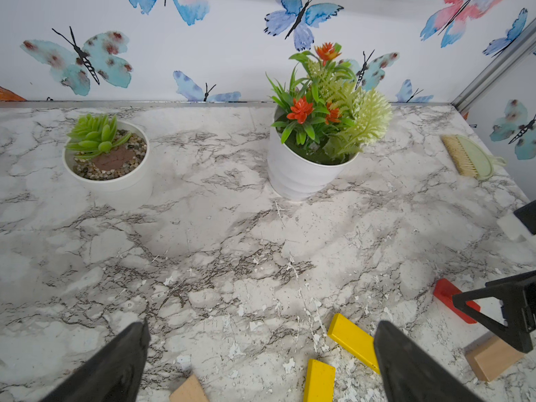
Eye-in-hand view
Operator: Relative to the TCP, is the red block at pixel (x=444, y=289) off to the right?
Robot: yep
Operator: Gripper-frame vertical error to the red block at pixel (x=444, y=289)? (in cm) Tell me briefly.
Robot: Move 19.0 cm down.
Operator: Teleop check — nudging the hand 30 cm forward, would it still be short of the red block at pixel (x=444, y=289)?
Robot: nope
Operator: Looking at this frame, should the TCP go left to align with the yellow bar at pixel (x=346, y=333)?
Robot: nope
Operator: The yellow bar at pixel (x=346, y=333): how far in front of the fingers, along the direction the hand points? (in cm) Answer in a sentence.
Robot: The fingertips would come level with the yellow bar at pixel (x=346, y=333) after a forward move of 13.2 cm.
